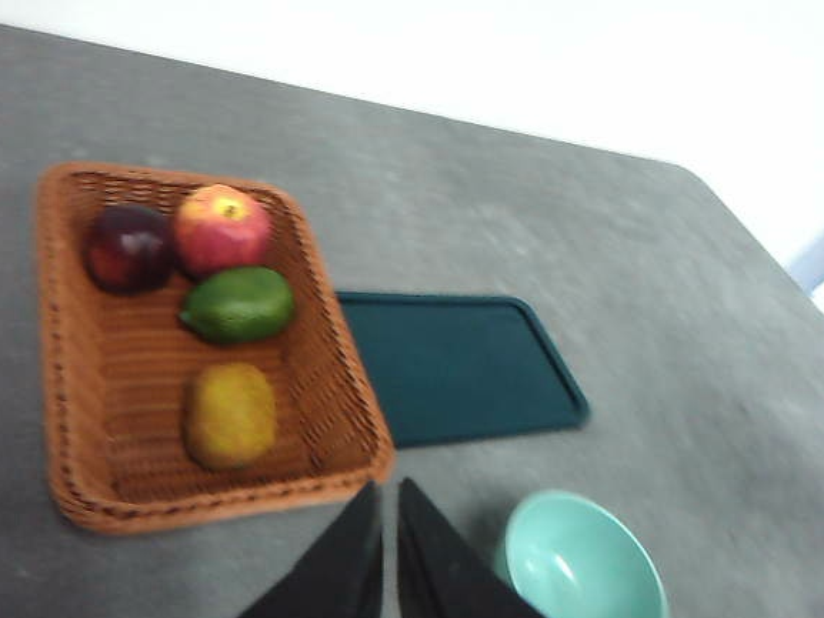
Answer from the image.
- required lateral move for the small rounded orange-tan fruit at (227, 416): Left.
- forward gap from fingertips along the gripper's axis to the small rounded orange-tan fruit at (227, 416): 250 mm.
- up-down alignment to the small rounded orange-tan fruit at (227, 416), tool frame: Down by 109 mm.
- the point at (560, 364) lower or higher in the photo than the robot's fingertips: Higher.
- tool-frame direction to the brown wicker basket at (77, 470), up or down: Down.
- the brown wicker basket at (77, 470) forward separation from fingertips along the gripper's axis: 184 mm.
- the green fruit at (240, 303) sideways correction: Left by 107 mm.
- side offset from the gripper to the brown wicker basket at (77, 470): Left by 161 mm.
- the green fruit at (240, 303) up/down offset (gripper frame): Down by 62 mm.
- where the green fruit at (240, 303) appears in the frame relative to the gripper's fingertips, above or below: Above.
